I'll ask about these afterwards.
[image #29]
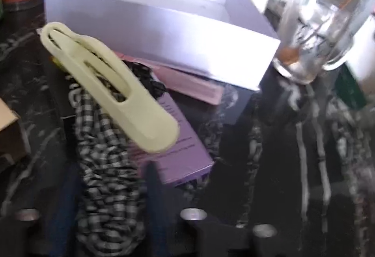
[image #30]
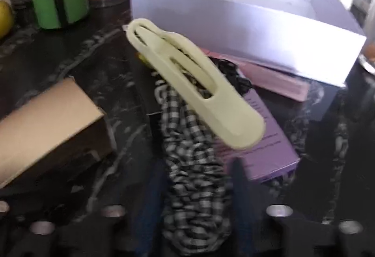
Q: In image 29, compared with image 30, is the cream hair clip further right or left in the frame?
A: left
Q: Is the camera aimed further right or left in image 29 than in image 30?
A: right
